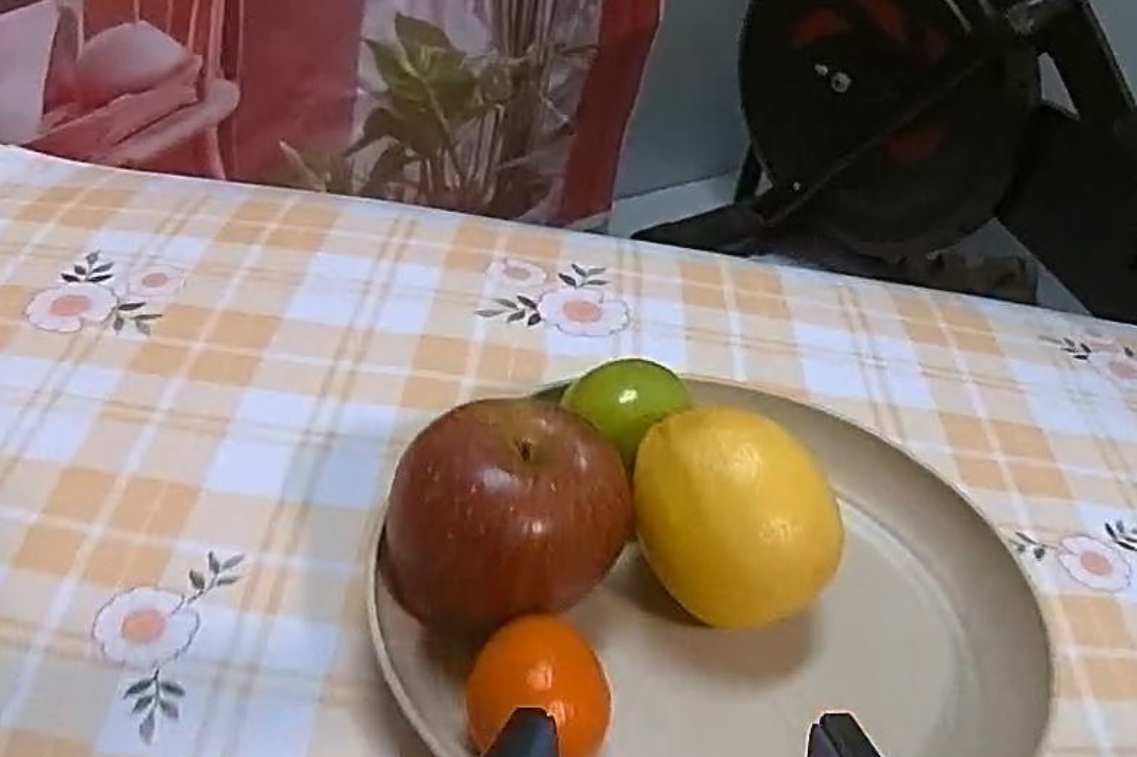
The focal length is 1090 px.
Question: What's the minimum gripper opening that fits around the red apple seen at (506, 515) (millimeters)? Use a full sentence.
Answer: From the image, the width of the red apple seen at (506, 515) is estimated at 64 millimeters.

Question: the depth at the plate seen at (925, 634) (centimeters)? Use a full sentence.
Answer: The distance between the lens and the plate seen at (925, 634) is 33 centimeters.

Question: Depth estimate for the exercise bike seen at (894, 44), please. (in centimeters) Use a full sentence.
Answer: The distance from the camera to the exercise bike seen at (894, 44) is 131 centimeters.

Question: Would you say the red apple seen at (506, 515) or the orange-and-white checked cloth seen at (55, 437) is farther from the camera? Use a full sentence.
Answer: Measured from the camera, the farther of the red apple seen at (506, 515) and the orange-and-white checked cloth seen at (55, 437) is the orange-and-white checked cloth.

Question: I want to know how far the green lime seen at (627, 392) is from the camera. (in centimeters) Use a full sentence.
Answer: Seen from the camera, the green lime seen at (627, 392) lies at a depth of 32 centimeters.

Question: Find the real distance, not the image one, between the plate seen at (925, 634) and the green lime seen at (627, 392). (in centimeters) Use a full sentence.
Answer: The actual distance between the plate seen at (925, 634) and the green lime seen at (627, 392) is close to 12 centimeters.

